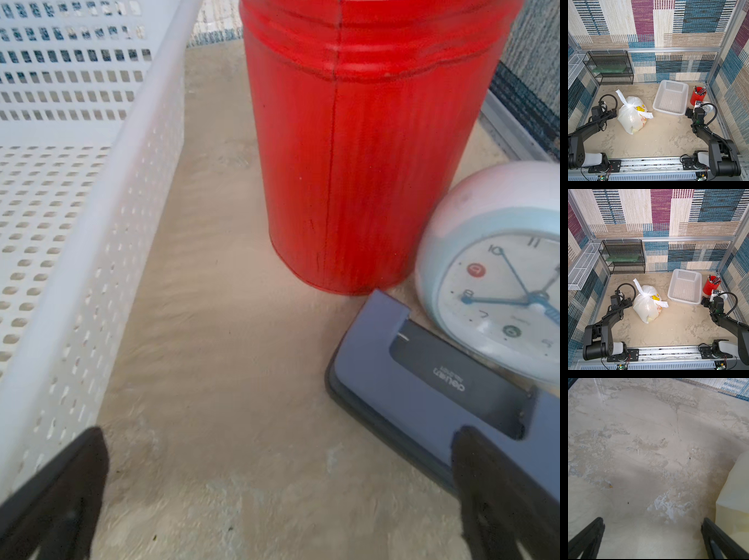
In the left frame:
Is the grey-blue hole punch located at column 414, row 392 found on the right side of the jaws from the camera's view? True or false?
True.
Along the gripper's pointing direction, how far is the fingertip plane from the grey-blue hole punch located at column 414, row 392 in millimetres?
56 millimetres.
